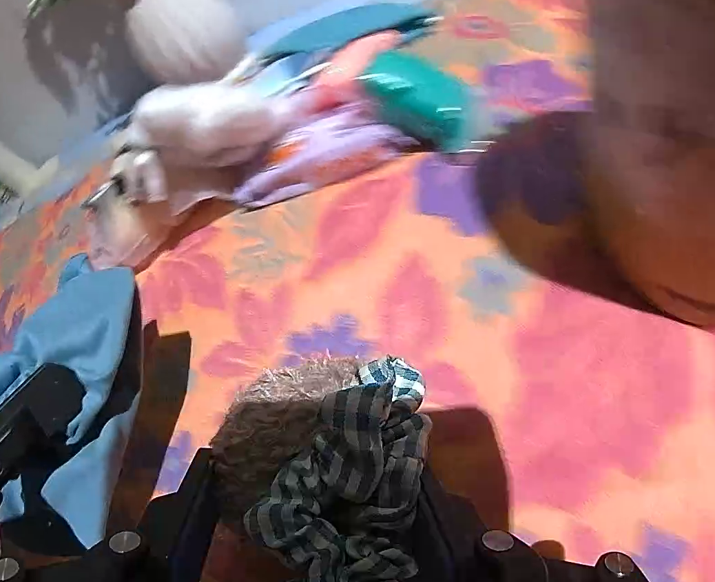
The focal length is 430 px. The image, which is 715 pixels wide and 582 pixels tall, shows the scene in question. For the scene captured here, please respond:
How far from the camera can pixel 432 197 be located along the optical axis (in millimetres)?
179

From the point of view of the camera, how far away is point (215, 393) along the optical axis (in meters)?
0.169

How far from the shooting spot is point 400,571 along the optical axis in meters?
0.085

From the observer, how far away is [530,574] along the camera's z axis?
0.059 m

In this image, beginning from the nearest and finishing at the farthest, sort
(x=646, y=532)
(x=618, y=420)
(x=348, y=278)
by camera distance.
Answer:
(x=646, y=532), (x=618, y=420), (x=348, y=278)

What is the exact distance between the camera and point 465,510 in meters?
0.083

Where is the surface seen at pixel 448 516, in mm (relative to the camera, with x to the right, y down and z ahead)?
(21, 47, 80)

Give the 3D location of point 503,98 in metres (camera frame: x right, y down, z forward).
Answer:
(0.077, -0.101, 0.196)

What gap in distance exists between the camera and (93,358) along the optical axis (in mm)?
104

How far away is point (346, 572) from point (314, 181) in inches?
6.76

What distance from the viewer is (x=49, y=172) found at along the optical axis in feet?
1.487

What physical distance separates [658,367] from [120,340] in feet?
0.544

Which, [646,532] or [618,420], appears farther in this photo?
[618,420]

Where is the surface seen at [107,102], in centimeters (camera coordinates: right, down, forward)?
(-31.9, -26.7, 45.9)

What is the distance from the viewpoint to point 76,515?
0.309ft

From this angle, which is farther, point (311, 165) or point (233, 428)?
point (311, 165)

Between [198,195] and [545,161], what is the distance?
171mm

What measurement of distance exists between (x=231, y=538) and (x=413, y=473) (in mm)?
86

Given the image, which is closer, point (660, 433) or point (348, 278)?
point (660, 433)

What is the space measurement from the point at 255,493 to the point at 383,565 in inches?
1.42

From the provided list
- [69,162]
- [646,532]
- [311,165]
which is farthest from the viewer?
[69,162]

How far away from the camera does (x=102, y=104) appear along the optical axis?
0.459 m

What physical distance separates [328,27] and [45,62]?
40.7 cm
